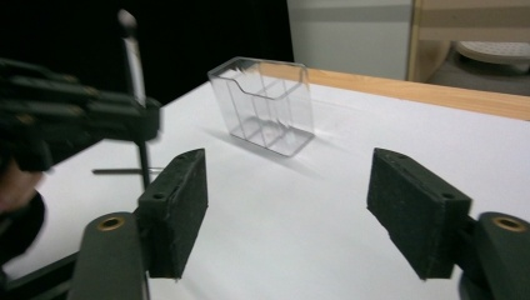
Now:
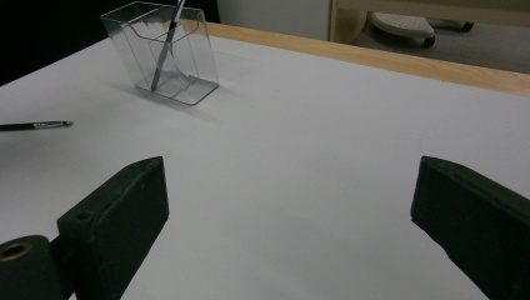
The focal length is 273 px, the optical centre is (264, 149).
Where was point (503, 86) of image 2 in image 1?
out of view
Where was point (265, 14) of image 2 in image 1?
[338, 50]
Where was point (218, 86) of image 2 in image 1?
[313, 137]
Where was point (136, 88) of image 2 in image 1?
[232, 136]
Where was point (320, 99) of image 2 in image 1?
[432, 154]
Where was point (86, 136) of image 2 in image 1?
hidden
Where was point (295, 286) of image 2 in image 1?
out of view
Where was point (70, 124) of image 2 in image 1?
hidden
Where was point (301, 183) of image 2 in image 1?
hidden
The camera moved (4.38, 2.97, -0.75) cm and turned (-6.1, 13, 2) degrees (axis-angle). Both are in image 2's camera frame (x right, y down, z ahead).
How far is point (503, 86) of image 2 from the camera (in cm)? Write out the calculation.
Match in image 1: out of view, so can't triangulate
Estimated depth ≈ 35.7 cm
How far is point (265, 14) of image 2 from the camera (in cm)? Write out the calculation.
Match in image 1: (338, 50)
Lens distortion: small
With the camera's turn undone = (338, 50) rotated by (6.1, -13, -2) degrees = (272, 18)
Parallax in x = 272 - 265 = 7 px, too small to triangulate
Estimated depth ≈ 155.5 cm
